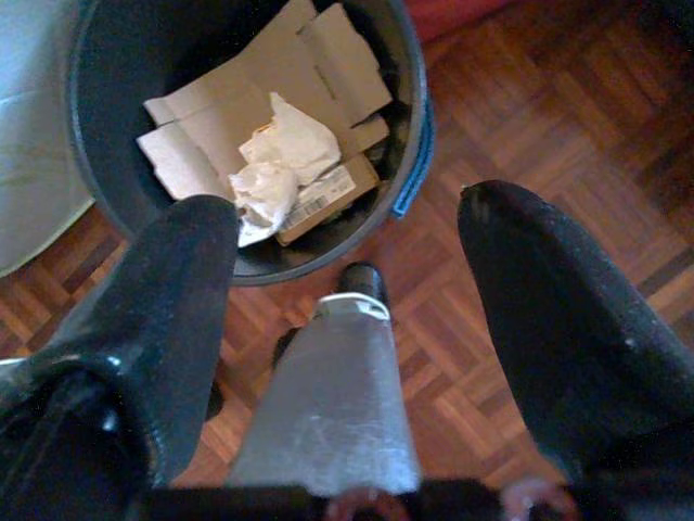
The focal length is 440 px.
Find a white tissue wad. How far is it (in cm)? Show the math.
Position in the image: (297, 141)
Endpoints: (263, 128), (330, 166)
Span in pixels = √((330 - 263)² + (166 - 128)²) = 77 px
Actual span ≈ 8.2 cm
Depth = focal length × actual span / span in pixels = 440 × 8.2 / 77 = 46.9 cm
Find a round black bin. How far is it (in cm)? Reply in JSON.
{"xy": [138, 49], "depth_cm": 38.0}
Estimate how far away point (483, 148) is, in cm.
57.1
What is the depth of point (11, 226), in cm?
52.3
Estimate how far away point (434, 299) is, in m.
0.617
